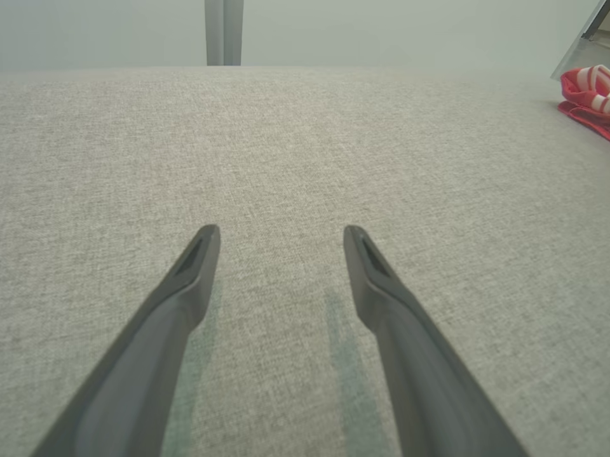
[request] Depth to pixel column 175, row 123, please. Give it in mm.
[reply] 186 mm.
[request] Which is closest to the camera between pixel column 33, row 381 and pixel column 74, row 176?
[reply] Pixel column 33, row 381.
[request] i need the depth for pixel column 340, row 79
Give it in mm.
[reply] 283 mm.
